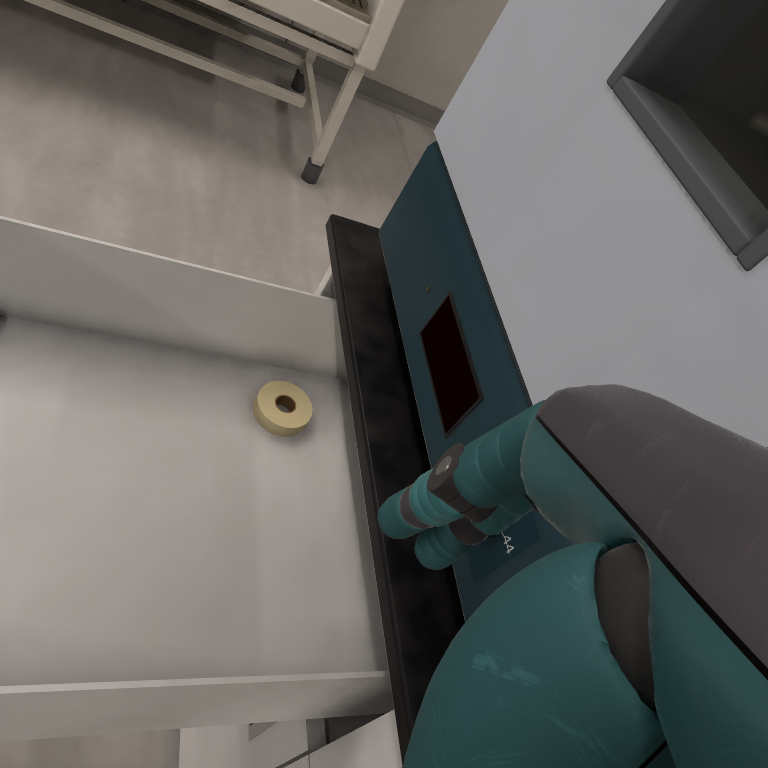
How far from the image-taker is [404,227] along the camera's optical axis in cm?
57.8

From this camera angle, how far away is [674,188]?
30.6 cm

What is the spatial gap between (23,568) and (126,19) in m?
2.581

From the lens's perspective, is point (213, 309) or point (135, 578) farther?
point (213, 309)

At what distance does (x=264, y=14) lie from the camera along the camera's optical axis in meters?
1.855

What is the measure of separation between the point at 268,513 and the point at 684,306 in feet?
1.569

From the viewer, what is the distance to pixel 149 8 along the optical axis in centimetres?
253.8

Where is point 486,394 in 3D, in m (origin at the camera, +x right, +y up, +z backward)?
(0.069, -0.007, -0.418)

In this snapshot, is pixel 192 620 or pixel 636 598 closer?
pixel 636 598

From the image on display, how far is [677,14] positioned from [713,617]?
368 millimetres

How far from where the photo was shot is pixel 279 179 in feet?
7.313

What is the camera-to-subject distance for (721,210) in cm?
27.8

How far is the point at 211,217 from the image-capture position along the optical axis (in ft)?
6.323

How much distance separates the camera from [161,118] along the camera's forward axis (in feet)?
6.977

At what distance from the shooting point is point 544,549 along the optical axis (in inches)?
13.54

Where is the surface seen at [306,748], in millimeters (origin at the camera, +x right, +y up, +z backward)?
(-69, -326, -552)

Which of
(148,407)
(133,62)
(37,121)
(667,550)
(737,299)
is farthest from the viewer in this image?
(133,62)

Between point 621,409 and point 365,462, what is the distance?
1.315ft

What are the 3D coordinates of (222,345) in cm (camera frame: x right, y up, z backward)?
(-19.2, 4.6, -73.4)

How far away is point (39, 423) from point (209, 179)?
5.349 feet

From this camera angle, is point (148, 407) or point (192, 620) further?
point (148, 407)

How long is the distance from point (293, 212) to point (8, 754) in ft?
5.554

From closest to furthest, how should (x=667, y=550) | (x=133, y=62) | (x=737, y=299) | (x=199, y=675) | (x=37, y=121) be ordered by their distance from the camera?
(x=667, y=550) → (x=737, y=299) → (x=199, y=675) → (x=37, y=121) → (x=133, y=62)
